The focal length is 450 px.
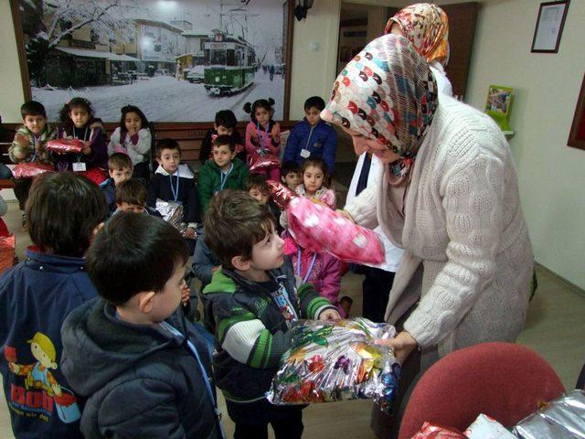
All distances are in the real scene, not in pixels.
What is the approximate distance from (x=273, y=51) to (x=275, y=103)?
581 mm

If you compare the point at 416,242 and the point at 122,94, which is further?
the point at 122,94

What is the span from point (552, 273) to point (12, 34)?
5.23 m

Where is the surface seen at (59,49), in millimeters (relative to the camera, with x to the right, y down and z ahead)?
(-2283, -1664, 4387)

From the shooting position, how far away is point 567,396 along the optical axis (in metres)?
1.02

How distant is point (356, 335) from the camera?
3.95 ft

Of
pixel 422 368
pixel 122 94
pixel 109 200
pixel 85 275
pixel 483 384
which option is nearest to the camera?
pixel 483 384

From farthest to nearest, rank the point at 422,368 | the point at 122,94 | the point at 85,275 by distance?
the point at 122,94 > the point at 422,368 > the point at 85,275

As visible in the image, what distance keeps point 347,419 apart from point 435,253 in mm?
1205

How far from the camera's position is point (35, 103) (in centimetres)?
388

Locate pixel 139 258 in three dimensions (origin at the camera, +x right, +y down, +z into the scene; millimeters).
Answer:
(-323, 82, 943)

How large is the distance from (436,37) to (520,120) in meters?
2.20

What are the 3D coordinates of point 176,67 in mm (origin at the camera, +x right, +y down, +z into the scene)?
(-1257, -1655, 4859)

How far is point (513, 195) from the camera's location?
3.73 feet

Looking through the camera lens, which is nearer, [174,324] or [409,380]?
[174,324]

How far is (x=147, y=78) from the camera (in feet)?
15.7

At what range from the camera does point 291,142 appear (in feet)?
14.4

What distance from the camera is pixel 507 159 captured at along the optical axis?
109cm

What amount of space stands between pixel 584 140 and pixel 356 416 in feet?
8.51

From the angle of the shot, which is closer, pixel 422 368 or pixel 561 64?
pixel 422 368

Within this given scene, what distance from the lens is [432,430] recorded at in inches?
34.5

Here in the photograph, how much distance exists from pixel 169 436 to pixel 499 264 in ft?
2.99

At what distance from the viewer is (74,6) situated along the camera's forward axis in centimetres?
433
